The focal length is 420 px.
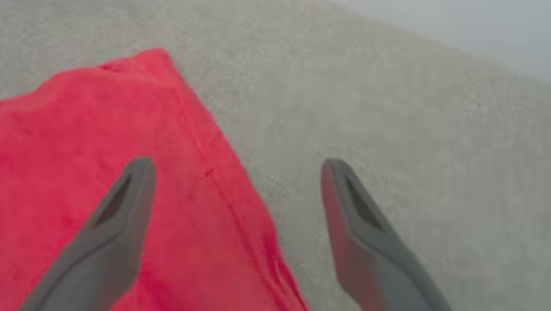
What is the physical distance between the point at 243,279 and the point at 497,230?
0.13m

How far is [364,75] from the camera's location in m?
0.27

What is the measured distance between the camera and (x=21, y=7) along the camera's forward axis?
26.7 cm

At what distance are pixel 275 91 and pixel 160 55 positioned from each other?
76mm

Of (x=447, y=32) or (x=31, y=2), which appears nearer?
(x=31, y=2)

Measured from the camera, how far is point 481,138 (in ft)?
0.85

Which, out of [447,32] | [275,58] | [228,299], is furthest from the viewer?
[447,32]

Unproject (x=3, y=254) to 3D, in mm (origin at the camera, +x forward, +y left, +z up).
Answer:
(194, 128, -48)

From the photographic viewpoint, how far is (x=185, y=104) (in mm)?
240

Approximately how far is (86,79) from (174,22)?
0.248 ft

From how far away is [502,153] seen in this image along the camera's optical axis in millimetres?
255

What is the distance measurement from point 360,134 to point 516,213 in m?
0.09

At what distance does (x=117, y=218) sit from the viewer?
8.8cm

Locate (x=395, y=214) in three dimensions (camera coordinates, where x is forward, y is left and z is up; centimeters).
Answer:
(22.7, -6.0, -2.9)

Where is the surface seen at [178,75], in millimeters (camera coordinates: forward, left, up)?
(251, 59, 48)

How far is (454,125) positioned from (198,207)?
15.8 cm

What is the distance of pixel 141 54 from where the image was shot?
256 mm

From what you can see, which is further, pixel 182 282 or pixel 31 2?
pixel 31 2

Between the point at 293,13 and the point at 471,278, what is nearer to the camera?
the point at 471,278

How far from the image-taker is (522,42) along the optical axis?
1.323ft

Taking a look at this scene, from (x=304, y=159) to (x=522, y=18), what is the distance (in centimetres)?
28.0

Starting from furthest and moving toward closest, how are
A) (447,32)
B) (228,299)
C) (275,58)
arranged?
(447,32), (275,58), (228,299)

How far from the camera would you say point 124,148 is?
0.711 ft
